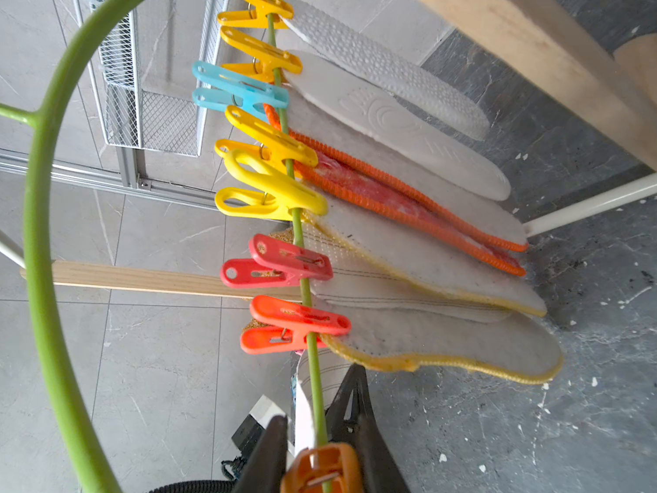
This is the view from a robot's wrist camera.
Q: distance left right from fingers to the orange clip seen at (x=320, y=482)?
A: 2 millimeters to the left
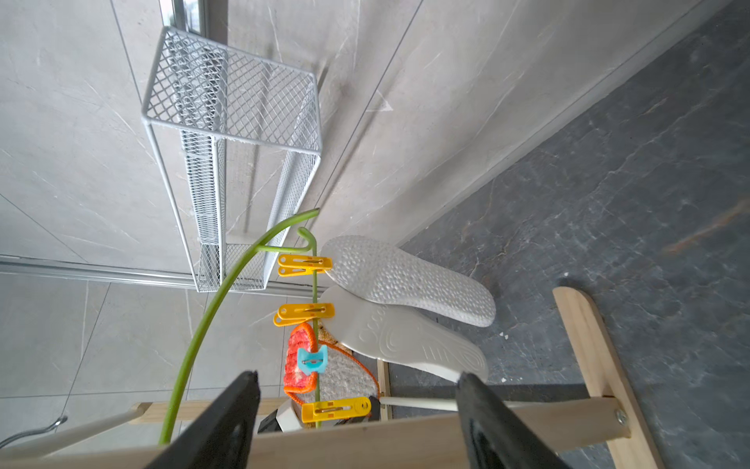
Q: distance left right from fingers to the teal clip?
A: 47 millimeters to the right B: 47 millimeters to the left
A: B
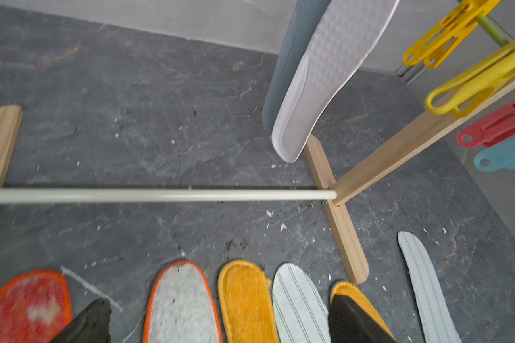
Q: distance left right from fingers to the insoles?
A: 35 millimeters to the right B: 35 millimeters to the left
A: B
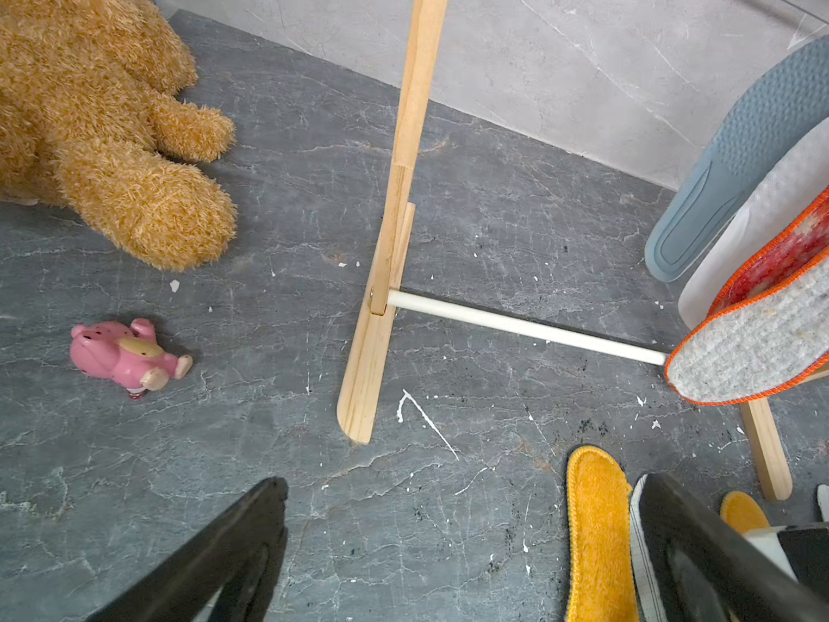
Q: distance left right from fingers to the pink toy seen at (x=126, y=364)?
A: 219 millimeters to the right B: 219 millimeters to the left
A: B
